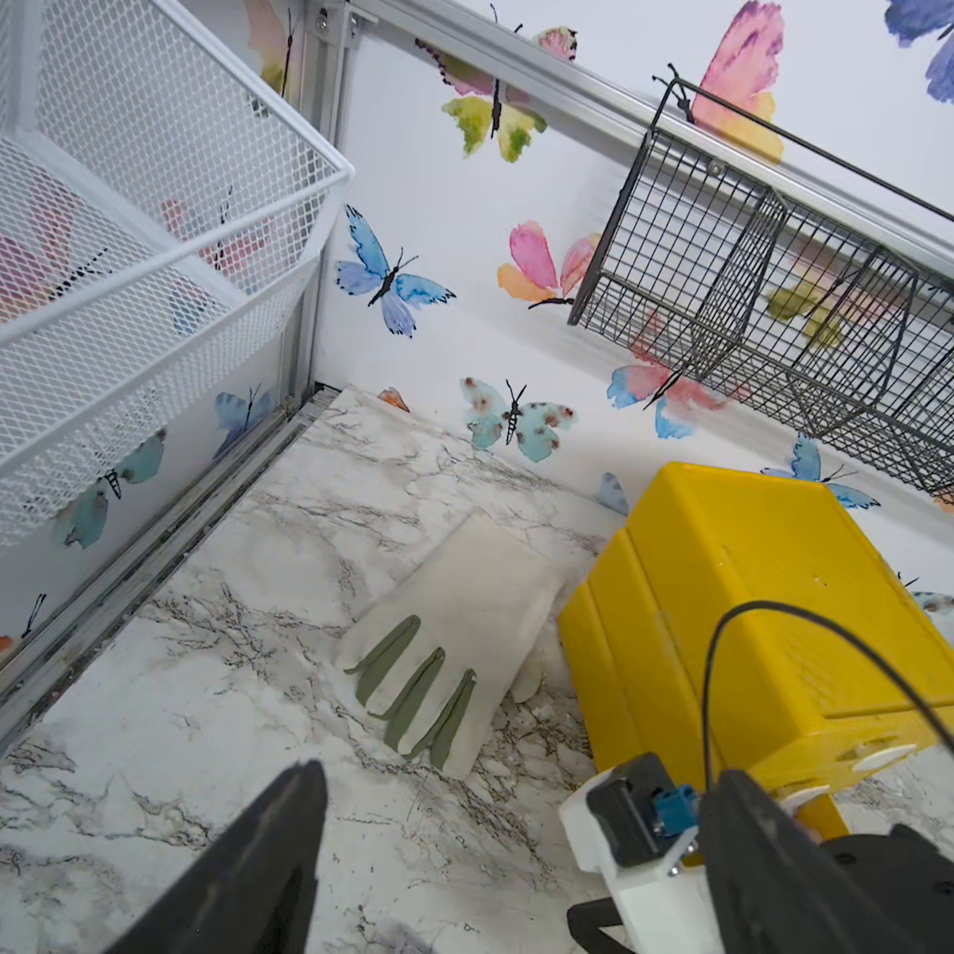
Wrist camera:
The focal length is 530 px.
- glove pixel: (457,637)
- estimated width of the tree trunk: tree trunk not visible
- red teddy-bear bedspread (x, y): not visible
